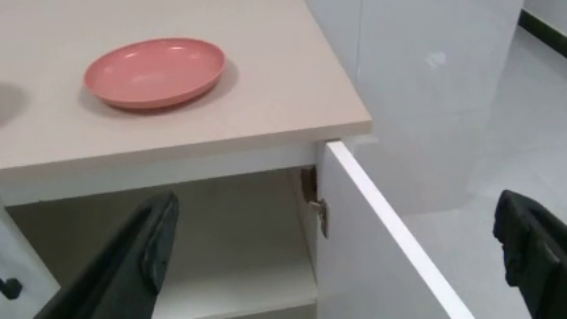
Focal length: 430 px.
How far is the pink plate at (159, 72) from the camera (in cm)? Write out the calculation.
True size: about 16.5 cm
Opposite edges: (84, 82), (224, 65)
Size in the image = sqrt((224 - 84)^2 + (82 - 65)^2) = 141 px
Distance from the camera = focal length * true size / size in the image = 430 * 16.5 / 141 = 50.3 cm
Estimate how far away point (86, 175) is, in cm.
45.1
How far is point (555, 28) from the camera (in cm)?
201.3
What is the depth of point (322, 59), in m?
0.55
